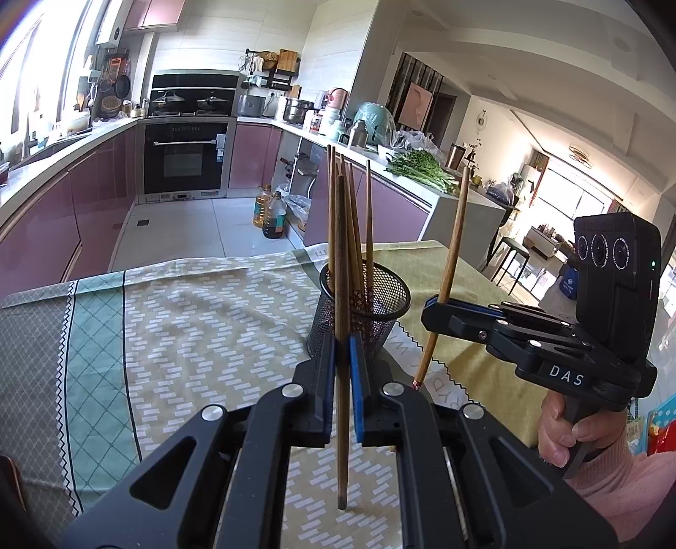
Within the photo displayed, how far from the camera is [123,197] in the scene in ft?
4.564

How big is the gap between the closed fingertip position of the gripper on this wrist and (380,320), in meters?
0.086

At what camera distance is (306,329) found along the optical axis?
0.998 ft

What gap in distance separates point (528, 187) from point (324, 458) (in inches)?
294.27

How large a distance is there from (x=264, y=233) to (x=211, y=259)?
159.6 centimetres

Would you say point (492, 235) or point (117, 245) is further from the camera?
point (117, 245)

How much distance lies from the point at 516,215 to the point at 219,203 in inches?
238.69

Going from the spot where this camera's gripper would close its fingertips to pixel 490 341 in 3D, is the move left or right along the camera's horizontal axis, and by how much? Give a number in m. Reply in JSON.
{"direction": "right", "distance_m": 0.084}

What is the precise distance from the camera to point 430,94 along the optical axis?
310.5cm

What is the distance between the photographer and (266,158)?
2.197m

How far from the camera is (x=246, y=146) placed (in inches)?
79.81

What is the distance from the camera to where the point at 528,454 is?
0.041 m

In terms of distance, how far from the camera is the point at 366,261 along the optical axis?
0.274 meters

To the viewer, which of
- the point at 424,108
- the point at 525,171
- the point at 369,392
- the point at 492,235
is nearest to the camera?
the point at 369,392

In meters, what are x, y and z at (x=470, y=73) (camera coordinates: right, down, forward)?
(1.977, -3.039, 2.687)

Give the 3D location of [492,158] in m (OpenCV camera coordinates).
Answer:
(3.266, -2.480, 4.526)

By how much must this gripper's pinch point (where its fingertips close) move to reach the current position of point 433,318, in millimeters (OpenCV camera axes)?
(57, -7, 20)

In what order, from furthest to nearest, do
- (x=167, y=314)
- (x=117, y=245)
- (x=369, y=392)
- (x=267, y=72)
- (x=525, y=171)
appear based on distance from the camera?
1. (x=525, y=171)
2. (x=267, y=72)
3. (x=117, y=245)
4. (x=167, y=314)
5. (x=369, y=392)

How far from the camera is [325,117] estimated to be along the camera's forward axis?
1.647 metres

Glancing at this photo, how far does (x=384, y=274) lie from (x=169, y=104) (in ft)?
7.968

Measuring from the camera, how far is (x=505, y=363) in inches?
12.97

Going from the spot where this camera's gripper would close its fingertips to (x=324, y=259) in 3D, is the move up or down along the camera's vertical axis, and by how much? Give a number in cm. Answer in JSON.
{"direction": "up", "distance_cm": 5.7}

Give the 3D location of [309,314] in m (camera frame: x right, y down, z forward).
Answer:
(-0.040, 0.052, 0.325)

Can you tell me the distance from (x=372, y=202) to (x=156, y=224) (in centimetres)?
163.7

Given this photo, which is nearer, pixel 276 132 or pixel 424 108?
pixel 276 132

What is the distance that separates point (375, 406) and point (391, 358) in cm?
24.2
